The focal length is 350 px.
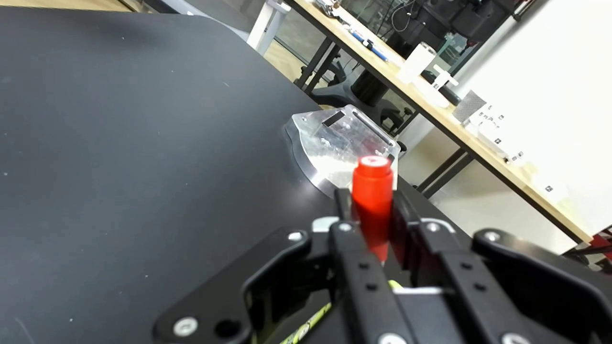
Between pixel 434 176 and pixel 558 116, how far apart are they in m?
0.68

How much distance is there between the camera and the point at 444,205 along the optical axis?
2.17 meters

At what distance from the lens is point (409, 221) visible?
0.450 ft

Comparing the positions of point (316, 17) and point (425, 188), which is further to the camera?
point (425, 188)

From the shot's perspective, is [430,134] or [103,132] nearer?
[103,132]

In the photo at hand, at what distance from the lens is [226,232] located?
30.8 centimetres

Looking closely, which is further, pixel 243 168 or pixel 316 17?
pixel 316 17

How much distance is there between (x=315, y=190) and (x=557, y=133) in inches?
74.34

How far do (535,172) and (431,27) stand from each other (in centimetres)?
103.9

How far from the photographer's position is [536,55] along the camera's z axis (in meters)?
1.95

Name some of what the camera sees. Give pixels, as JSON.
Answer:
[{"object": "mug", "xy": [310, 325]}]

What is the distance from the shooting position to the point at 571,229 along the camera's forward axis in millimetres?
1451

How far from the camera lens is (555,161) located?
5.880 ft

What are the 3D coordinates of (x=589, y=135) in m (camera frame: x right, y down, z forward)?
(1.369, -0.184, 1.707)

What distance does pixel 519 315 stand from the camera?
7.6 cm

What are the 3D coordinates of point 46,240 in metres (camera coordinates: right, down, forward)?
(-0.164, 0.042, 0.220)

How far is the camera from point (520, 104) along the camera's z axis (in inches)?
77.87

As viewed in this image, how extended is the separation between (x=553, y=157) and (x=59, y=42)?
2.09m
